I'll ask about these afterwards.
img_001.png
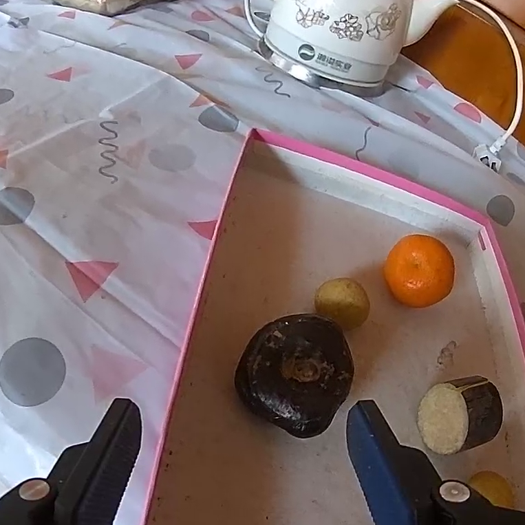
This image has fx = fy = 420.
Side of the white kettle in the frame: right.
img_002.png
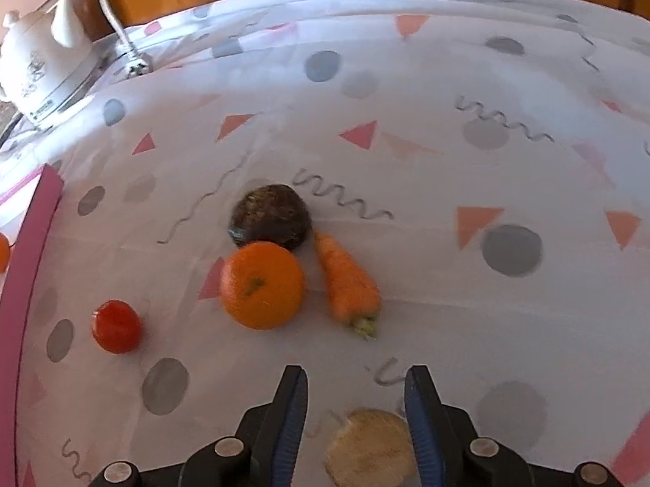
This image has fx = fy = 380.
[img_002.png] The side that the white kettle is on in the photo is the left.
